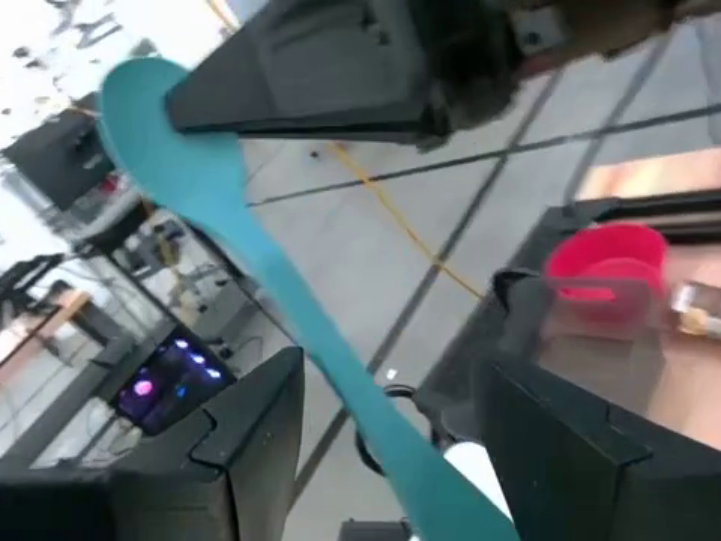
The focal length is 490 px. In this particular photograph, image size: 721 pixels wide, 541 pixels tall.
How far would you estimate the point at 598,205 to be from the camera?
638 mm

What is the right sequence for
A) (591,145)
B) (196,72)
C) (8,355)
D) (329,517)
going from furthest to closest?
(591,145) > (8,355) > (329,517) > (196,72)

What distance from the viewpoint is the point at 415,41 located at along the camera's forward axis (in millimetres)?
112

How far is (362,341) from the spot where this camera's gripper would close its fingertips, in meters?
2.102

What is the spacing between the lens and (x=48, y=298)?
244.1cm

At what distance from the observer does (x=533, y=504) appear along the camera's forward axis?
0.261 feet

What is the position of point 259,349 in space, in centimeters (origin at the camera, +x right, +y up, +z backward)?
(-55.3, -42.8, -261.2)

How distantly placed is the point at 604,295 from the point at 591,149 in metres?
2.112

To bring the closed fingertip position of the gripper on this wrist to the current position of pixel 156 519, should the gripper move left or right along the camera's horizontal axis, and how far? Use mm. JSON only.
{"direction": "left", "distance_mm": 22}

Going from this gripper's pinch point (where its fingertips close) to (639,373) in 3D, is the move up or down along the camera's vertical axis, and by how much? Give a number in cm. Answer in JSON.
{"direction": "down", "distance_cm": 7.7}

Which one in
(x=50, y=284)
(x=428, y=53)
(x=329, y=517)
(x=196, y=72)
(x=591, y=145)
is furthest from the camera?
(x=50, y=284)

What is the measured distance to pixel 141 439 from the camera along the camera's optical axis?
2.456 metres

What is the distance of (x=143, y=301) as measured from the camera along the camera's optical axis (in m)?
2.755

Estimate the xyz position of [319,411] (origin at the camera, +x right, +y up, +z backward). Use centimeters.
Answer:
(-17.4, -58.1, -200.0)

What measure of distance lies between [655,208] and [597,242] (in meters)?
0.082

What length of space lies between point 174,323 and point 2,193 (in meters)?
1.810

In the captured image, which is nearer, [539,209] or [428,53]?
[428,53]

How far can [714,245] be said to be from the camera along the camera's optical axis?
525mm

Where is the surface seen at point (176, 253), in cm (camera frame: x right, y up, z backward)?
(-128.6, 12.0, -333.1)

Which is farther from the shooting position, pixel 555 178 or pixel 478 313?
pixel 555 178

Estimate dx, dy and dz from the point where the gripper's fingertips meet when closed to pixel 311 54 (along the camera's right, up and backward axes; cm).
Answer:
(-1.8, 7.8, -1.9)

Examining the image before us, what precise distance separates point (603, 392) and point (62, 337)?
2.755 metres

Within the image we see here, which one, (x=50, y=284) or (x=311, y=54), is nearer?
(x=311, y=54)

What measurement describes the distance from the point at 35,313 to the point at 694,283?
2.748 metres

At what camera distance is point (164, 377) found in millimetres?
2222

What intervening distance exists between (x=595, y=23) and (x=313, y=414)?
2.003m

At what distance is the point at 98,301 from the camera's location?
2603mm
